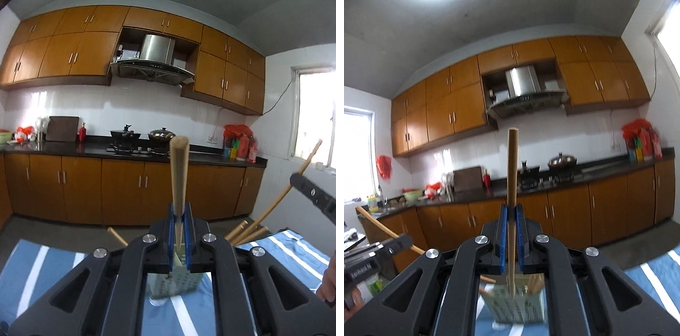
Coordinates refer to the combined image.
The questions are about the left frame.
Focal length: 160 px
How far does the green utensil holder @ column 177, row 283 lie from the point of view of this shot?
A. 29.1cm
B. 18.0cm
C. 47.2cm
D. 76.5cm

A

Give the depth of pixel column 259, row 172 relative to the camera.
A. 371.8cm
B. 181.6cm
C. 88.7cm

B

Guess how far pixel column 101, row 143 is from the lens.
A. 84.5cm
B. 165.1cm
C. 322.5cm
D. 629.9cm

B

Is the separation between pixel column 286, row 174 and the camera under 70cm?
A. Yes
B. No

B

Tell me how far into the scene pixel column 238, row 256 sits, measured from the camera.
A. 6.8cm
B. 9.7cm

A

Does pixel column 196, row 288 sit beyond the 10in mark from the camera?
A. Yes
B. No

A

